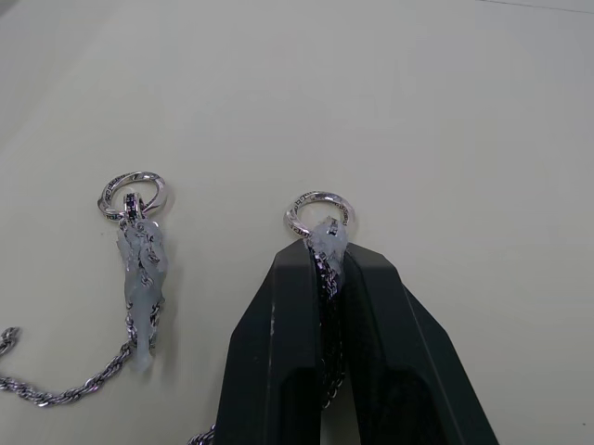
depth of the spot at (208,320):
9.3 centimeters
the spot at (176,200) camera depth:
11.5 centimeters
the spot at (339,411) vs the spot at (251,249) nearer:
the spot at (339,411)
